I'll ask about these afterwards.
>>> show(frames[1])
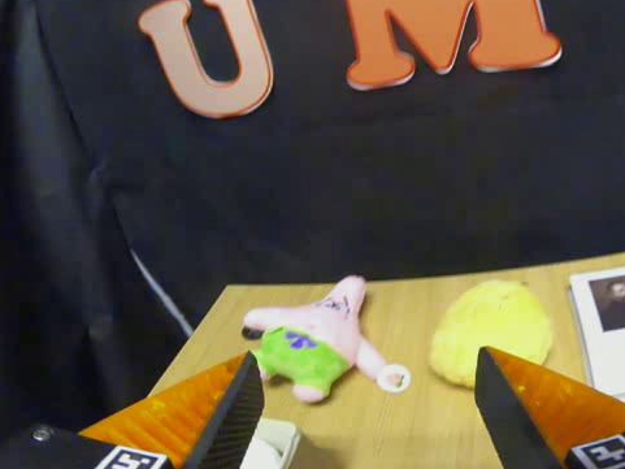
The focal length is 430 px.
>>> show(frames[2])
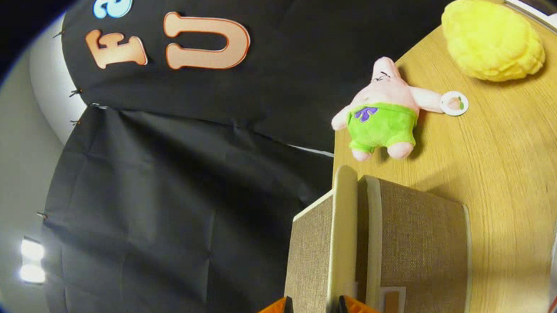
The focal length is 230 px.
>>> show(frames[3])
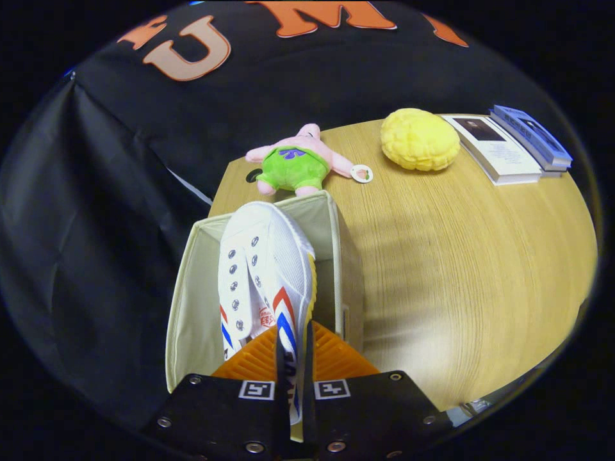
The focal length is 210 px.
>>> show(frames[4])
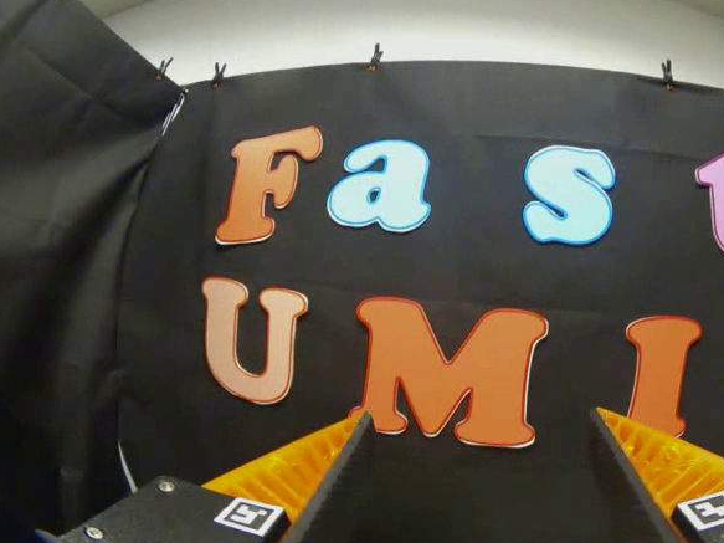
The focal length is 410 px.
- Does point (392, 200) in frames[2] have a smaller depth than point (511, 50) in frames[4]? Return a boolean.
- True
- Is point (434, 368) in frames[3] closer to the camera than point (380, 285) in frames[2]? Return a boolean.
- False
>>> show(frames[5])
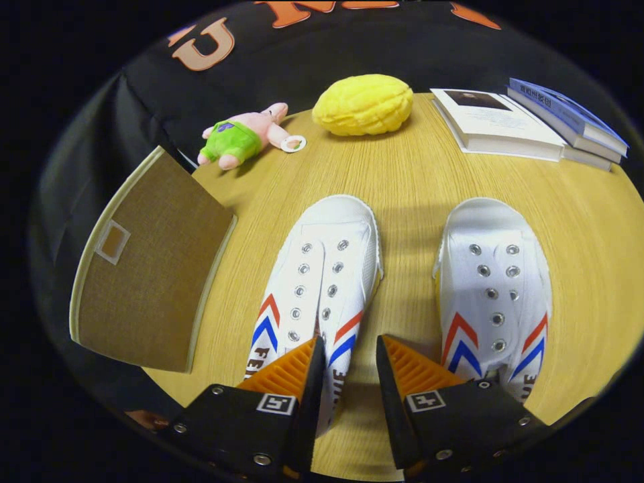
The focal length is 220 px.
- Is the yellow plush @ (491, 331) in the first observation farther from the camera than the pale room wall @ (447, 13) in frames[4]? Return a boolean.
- False
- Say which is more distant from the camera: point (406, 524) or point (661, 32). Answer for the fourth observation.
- Point (661, 32)
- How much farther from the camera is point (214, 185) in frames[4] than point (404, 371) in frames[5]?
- 98.9 centimeters
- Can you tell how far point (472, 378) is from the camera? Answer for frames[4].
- Around 72.4 centimeters
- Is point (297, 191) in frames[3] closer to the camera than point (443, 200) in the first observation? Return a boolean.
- True
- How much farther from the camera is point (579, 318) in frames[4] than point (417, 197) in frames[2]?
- 48.0 centimeters
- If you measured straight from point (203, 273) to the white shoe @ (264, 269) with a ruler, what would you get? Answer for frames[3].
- Around 18.5 centimeters
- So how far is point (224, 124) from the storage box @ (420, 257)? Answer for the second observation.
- Around 100.7 centimeters
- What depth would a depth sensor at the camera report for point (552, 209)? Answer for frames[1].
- Around 70.6 centimeters
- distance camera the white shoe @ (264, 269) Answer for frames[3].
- Around 13.8 centimeters
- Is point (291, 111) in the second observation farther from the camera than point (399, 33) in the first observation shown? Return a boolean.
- True
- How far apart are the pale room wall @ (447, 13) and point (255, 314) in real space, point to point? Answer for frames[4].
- Around 215.6 centimeters
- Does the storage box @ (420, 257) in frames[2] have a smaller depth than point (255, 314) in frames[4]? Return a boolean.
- True
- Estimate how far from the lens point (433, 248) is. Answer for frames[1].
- Around 85.5 centimeters
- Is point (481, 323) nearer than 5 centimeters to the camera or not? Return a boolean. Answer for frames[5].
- False
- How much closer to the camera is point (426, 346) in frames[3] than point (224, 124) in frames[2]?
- 84.5 centimeters
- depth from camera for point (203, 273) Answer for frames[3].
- Around 27.2 centimeters
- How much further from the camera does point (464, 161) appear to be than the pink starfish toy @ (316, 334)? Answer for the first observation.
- Around 13.2 centimeters
